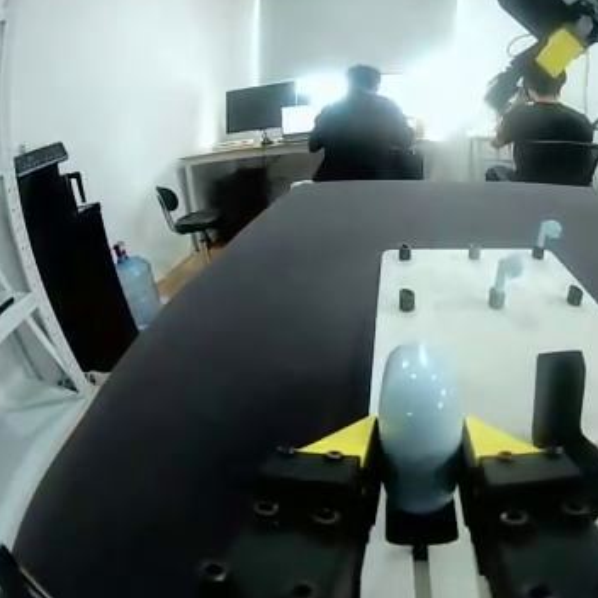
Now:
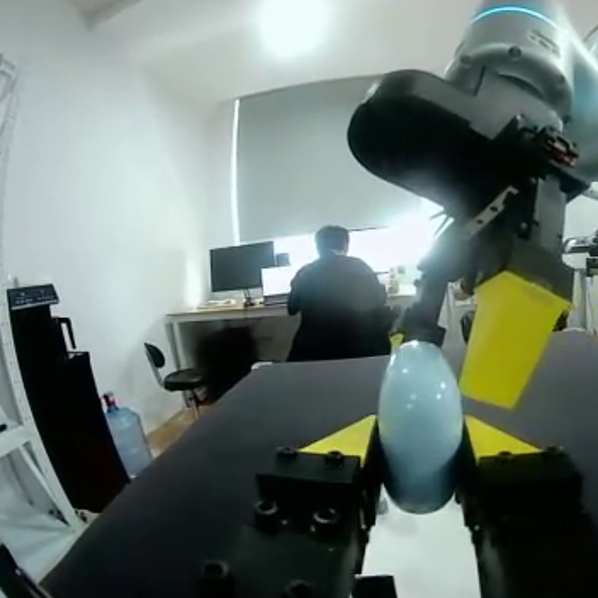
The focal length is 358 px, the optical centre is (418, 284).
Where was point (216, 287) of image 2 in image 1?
[232, 129]
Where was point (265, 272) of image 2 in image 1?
[286, 111]
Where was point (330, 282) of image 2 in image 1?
[356, 121]
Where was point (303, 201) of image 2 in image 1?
[329, 43]
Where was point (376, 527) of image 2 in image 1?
[493, 323]
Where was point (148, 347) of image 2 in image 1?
[161, 191]
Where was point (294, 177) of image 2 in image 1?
[322, 19]
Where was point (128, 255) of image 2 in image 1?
[141, 103]
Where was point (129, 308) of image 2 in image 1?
[141, 155]
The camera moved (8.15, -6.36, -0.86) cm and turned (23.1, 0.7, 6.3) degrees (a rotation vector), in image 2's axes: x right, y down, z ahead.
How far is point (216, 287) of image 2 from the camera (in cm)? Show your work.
Match in image 1: (232, 129)
Lens distortion: too large to triangulate
Estimated depth ≈ 239.2 cm
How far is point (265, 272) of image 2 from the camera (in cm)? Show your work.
Match in image 1: (286, 111)
Lens distortion: too large to triangulate
Estimated depth ≈ 224.1 cm
